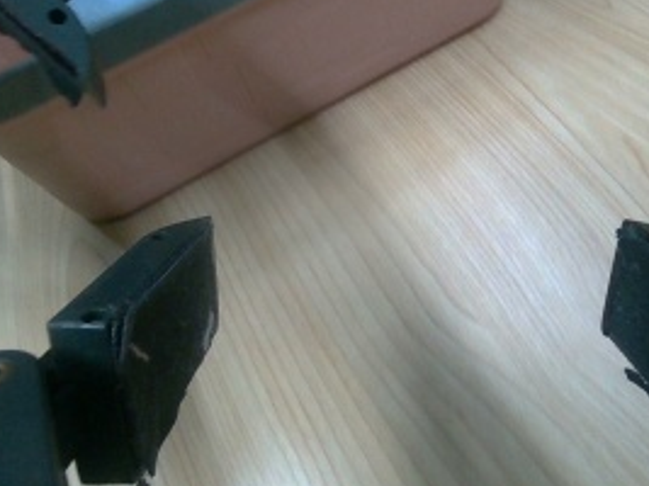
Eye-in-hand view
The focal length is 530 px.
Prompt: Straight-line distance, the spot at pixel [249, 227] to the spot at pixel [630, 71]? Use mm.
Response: approximately 182 mm

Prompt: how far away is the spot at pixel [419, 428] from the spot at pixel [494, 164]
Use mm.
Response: approximately 111 mm

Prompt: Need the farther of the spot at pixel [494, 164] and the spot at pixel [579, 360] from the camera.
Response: the spot at pixel [494, 164]

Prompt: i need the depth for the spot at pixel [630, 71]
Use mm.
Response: approximately 222 mm

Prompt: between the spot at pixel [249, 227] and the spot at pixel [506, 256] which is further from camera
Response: the spot at pixel [249, 227]

